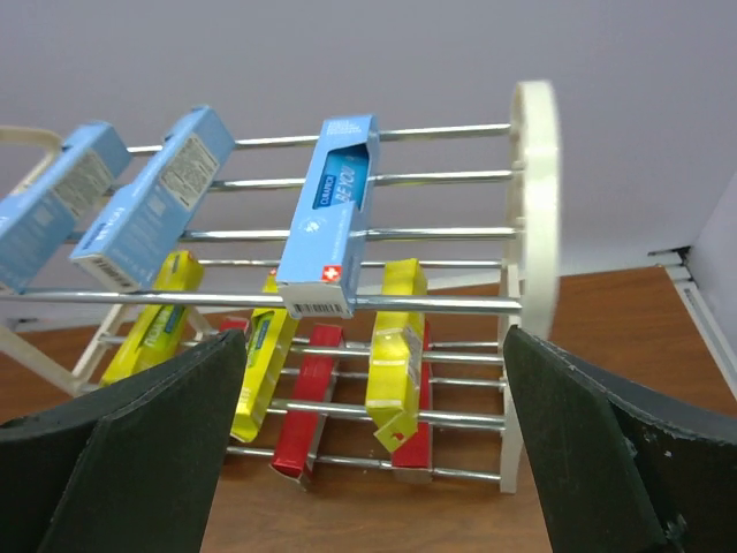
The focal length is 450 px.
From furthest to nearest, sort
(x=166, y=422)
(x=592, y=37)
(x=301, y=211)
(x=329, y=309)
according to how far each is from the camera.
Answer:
1. (x=592, y=37)
2. (x=301, y=211)
3. (x=329, y=309)
4. (x=166, y=422)

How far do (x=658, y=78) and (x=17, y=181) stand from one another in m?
0.807

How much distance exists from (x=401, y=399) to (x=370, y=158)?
7.14 inches

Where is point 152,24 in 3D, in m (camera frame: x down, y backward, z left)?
(-0.261, -0.451, 0.227)

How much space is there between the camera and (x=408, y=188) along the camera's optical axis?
1.994 feet

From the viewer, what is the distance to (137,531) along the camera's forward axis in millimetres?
84

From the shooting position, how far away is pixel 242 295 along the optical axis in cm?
28.4

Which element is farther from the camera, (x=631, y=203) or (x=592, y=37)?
(x=631, y=203)

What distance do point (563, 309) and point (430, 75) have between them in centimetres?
37.4

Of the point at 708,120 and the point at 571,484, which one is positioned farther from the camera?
the point at 708,120

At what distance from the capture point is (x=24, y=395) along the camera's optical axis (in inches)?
27.79

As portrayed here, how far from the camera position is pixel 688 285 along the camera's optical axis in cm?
65.9

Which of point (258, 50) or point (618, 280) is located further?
point (618, 280)

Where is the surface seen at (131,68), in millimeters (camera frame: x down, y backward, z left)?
(-233, -484, 266)

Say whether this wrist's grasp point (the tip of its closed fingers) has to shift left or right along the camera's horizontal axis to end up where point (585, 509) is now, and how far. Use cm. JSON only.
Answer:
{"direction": "right", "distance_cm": 4.4}

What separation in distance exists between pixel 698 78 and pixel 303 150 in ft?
1.497

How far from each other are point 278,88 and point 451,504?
1.665 feet

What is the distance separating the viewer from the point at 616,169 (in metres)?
0.588

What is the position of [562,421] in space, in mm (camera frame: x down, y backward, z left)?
(31, -103, -42)

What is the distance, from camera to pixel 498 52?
47.3 centimetres

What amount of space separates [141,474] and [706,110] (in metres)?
0.658

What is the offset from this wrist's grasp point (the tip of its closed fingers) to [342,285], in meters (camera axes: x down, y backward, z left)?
(-0.017, -0.090, 0.017)

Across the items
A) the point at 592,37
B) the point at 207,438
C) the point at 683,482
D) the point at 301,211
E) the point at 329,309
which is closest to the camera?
the point at 683,482

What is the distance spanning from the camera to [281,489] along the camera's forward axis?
21.76 inches

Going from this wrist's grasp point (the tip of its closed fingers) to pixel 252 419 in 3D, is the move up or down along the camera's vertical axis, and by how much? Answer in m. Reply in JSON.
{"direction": "down", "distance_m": 0.097}

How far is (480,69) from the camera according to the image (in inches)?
19.17

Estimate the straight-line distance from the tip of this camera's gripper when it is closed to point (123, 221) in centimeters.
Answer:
21.5
